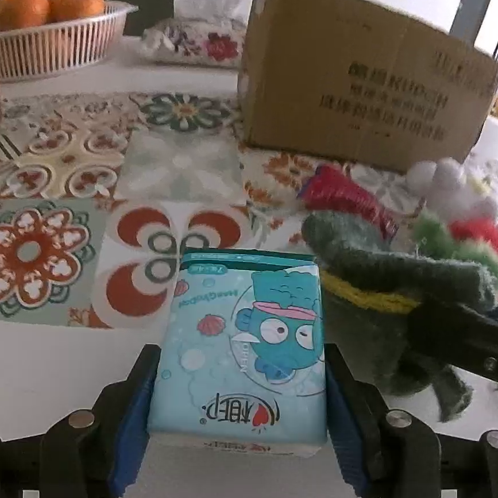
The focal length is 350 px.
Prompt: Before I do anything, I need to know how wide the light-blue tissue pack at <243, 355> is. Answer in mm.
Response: 50 mm wide.

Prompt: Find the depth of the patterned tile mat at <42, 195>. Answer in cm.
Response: It's about 22.0 cm away.

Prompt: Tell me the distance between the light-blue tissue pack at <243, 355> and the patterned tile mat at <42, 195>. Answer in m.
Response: Best guess: 0.198 m.

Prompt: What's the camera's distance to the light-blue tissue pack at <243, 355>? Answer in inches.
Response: I'd say 4.0 in.

